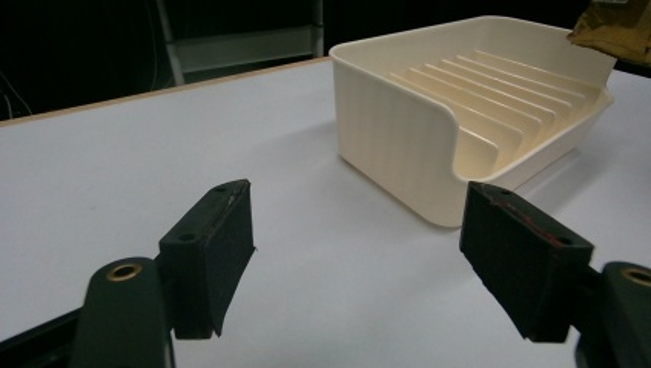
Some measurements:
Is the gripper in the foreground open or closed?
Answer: The gripper is open, with a wide gap between its two jaws.
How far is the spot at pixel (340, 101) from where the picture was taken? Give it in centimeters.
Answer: roughly 25.9cm
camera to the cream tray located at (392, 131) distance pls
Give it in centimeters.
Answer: roughly 22.4cm
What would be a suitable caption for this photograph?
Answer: A robotic gripper with dark jaws faces a cream slotted container on a white table, with a crinkled golden-brown item at the upper right.
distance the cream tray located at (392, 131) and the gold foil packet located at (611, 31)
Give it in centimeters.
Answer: roughly 18.1cm
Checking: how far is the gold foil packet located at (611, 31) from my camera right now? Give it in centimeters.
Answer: roughly 24.1cm
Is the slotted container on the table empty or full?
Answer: The slots that are visible in the container appear to be empty.
